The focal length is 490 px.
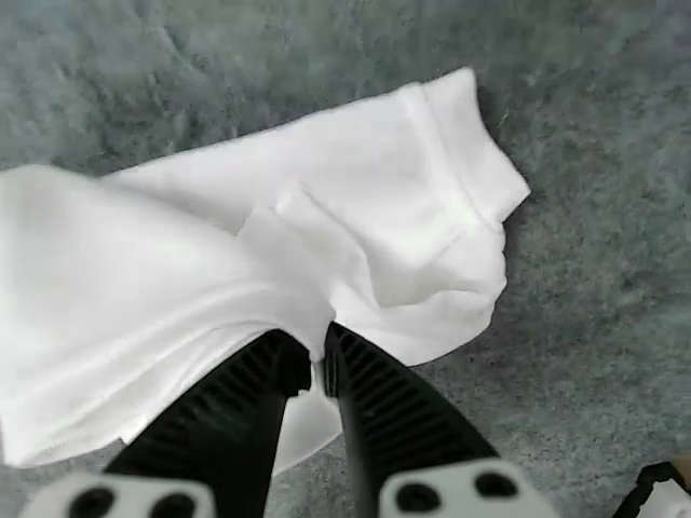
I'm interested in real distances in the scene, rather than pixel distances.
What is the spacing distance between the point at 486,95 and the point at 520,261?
0.073 metres

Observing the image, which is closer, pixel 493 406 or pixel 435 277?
pixel 435 277

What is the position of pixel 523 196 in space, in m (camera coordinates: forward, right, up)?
(0.190, 0.074, 0.022)

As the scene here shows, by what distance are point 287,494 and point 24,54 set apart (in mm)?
234

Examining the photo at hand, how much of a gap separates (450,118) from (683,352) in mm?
165

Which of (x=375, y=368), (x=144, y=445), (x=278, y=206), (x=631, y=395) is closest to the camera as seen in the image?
(x=144, y=445)

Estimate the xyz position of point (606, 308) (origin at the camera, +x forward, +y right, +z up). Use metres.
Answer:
(0.224, 0.125, -0.025)

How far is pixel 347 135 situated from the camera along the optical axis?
181mm

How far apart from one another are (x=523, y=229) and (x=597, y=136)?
47 millimetres

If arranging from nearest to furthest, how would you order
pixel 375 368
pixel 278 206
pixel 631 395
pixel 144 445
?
pixel 144 445 → pixel 375 368 → pixel 278 206 → pixel 631 395

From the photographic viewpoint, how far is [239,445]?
0.086m

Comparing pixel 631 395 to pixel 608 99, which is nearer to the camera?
pixel 608 99

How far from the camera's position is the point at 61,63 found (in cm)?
19.2

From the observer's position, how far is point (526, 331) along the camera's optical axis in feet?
0.748

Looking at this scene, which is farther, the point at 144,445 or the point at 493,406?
the point at 493,406

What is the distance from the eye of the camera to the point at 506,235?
8.40 inches

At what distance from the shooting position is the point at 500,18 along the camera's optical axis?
188 mm

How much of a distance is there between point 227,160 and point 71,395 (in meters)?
0.097

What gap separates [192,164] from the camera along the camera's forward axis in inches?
7.08

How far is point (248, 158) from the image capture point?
0.592 feet

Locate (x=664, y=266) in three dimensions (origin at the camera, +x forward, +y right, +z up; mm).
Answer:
(218, 147, -6)

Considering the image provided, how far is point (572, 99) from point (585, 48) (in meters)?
0.019

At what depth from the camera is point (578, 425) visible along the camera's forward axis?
0.802 feet
